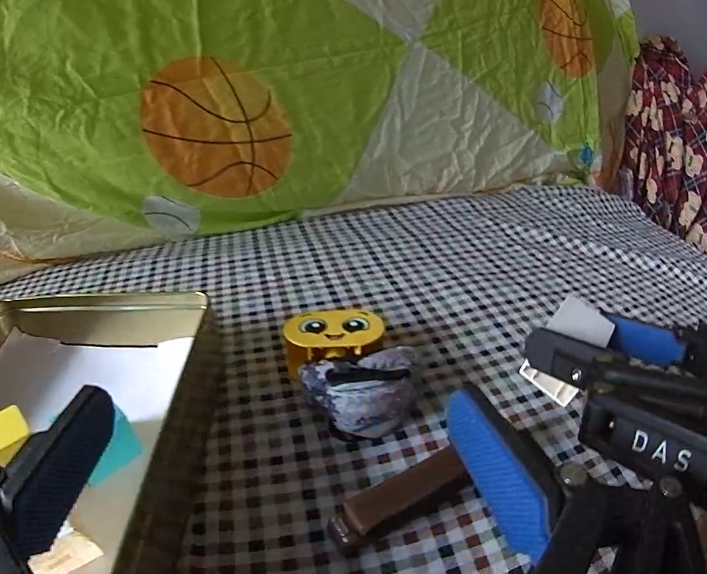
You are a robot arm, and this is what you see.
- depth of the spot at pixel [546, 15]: 0.455m
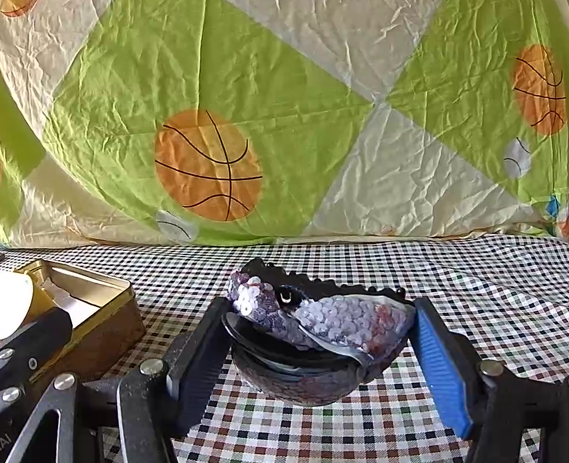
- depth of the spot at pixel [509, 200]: 0.430m
